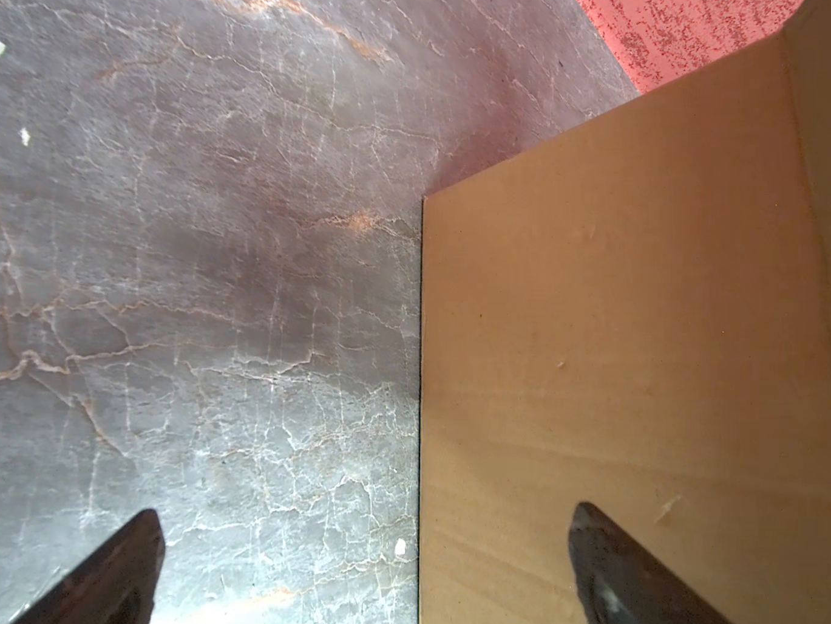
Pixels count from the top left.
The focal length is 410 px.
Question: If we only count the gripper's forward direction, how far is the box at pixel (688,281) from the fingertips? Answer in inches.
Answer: about 2.4in

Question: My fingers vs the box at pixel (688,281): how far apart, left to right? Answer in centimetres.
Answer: 10.8cm right

